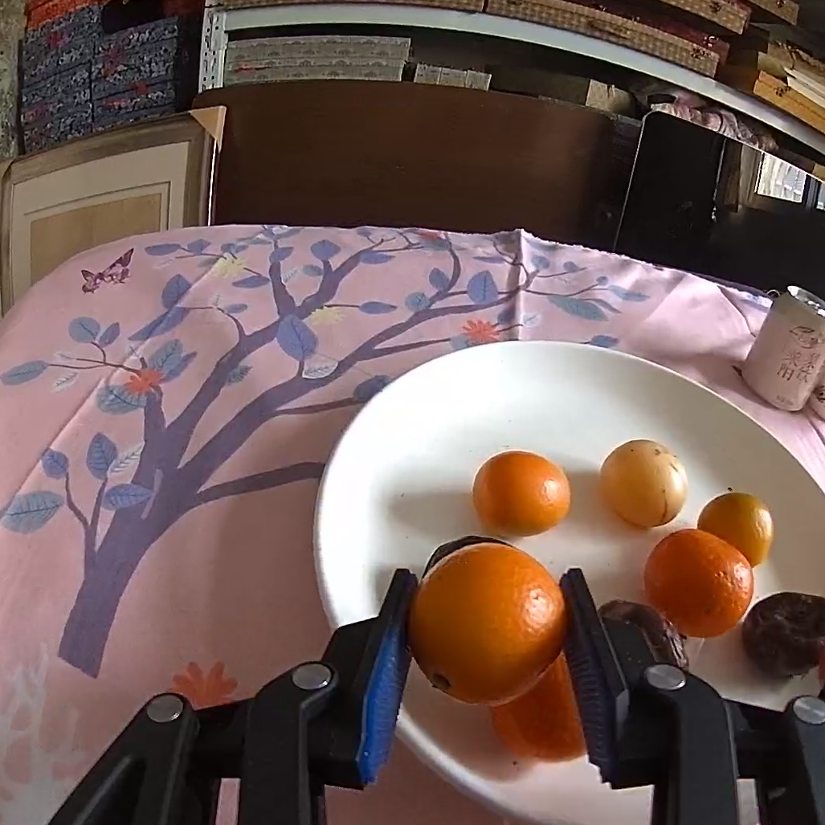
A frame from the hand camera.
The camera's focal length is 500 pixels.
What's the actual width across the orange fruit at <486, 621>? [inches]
1.3 in
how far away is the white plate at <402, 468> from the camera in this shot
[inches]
8.4 in
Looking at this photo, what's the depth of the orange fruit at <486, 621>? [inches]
3.8 in
